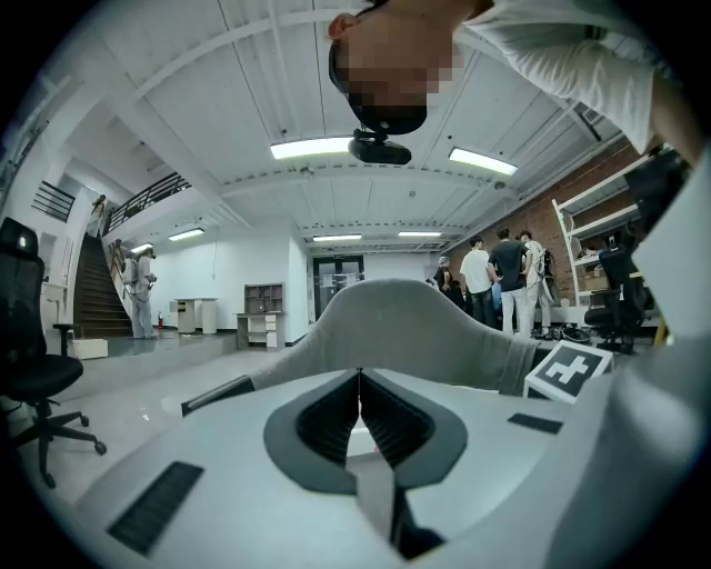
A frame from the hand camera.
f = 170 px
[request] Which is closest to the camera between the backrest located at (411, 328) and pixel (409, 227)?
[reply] The backrest located at (411, 328)
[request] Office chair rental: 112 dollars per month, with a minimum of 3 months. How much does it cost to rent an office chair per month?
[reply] 112 dollars
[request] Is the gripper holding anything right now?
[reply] No, it doesn't appear to be holding anything.
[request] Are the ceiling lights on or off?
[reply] They are on.
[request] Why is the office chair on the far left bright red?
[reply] It isn't red; it's black.
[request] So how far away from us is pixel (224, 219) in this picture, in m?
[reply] 3.12m
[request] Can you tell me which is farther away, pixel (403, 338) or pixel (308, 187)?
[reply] Pixel (308, 187)
